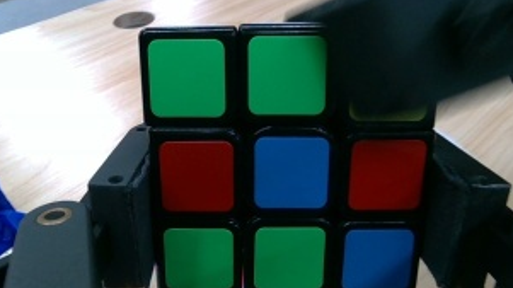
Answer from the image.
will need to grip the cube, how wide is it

15 millimetres.

